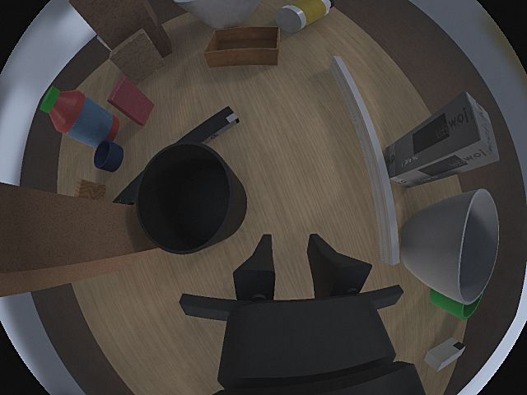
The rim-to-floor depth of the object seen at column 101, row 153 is 1.9 centimeters.
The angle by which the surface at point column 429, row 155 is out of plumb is 0 deg.
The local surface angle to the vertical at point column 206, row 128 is 90 deg.
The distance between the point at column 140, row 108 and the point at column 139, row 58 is 9.4 centimeters.
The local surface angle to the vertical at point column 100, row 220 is 0 deg.
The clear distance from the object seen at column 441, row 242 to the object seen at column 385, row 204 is 1.4 centimeters.
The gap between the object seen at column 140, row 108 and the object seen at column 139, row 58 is 7.0 centimeters.
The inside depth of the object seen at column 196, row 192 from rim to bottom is 5.9 centimeters.
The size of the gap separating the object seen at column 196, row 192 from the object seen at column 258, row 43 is 14.0 centimeters.
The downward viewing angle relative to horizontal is 82 deg.
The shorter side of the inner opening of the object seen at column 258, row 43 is 5.6 centimeters.
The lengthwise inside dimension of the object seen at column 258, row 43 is 8.7 centimeters.
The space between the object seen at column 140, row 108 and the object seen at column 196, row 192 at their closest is 10.4 centimeters.
